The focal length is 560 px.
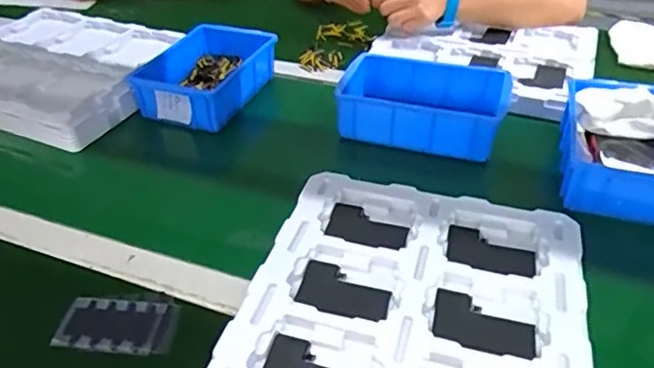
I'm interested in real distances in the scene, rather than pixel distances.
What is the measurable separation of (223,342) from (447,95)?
1.522 feet

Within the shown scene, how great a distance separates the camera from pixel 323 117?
84.9 cm

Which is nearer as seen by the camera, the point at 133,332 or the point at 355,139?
the point at 133,332

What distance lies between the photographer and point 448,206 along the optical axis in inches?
22.89

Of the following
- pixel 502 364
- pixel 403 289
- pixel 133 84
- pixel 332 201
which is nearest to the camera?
pixel 502 364

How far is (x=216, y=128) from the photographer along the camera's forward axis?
713 mm

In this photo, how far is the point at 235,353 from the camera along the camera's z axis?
0.430 meters

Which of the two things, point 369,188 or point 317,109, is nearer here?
point 369,188

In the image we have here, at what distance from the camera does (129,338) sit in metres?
0.458

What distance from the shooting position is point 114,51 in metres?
0.870

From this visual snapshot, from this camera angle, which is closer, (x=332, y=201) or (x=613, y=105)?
(x=332, y=201)

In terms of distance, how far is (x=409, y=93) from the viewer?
754mm

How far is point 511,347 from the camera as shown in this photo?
1.455 ft

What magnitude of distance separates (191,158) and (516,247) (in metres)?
0.426

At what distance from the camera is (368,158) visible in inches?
28.96

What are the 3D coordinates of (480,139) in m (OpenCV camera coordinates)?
(0.173, -0.050, 0.652)

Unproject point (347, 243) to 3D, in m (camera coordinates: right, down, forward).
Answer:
(0.019, 0.058, 0.539)

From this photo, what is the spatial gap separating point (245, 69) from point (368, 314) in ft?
1.400

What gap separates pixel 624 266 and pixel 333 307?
32.5cm

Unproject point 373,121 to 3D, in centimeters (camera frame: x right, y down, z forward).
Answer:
(5.6, -7.6, 68.9)

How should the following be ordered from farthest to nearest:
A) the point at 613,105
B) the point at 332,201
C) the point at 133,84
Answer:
the point at 133,84 > the point at 613,105 > the point at 332,201

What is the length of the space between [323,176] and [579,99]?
1.030ft

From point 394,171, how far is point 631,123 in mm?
274
